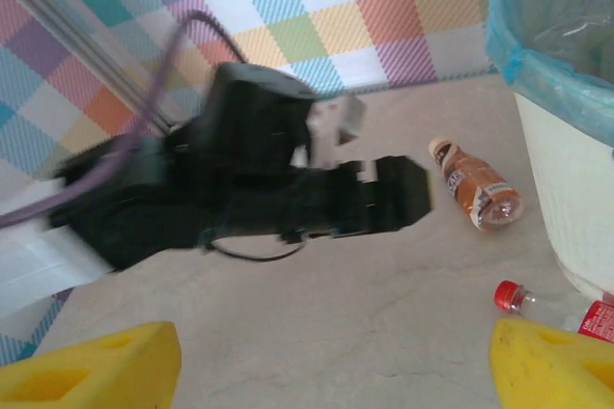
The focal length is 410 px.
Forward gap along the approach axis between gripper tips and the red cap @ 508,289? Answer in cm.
25.7
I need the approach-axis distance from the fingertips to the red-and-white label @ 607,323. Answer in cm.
18.7
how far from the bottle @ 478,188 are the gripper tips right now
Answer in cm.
40.7
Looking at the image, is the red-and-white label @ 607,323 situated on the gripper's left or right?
right
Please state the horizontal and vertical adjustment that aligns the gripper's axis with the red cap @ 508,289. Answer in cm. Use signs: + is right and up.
[18.2, -20.2]
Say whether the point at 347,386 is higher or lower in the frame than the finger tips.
lower
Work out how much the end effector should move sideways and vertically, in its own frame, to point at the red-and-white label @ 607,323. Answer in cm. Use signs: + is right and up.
[23.3, -17.9]
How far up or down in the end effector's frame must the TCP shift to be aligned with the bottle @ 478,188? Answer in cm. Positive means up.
-13.2
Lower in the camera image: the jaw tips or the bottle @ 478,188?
the jaw tips
